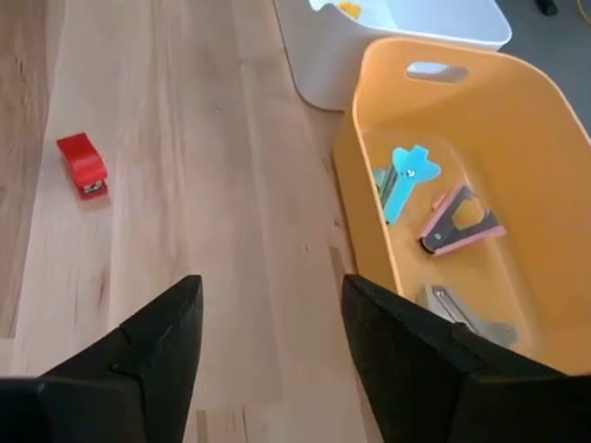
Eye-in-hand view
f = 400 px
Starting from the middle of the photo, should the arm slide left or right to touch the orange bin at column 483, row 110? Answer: right
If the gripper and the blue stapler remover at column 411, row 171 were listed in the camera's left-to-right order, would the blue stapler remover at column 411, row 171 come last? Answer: yes
